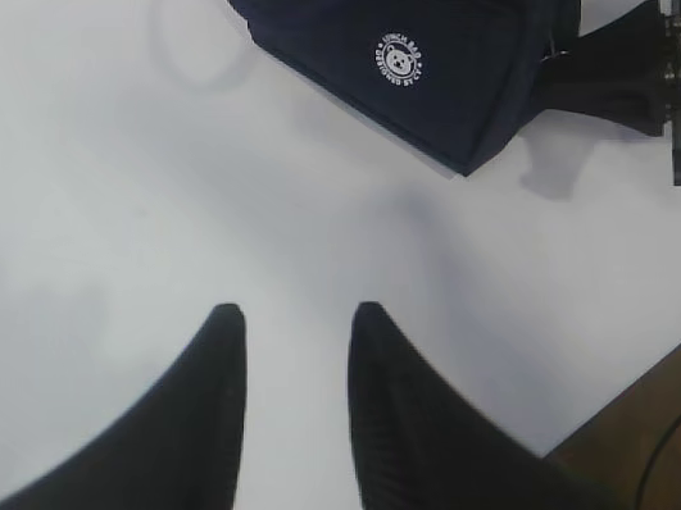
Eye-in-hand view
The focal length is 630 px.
Is the small white logo outside the sphere of radius 10 cm centered on the gripper fingertips? (yes/no)

Yes.

Would you say my fingertips are to the left of the bag @ 421,7? (yes/no)

Yes.

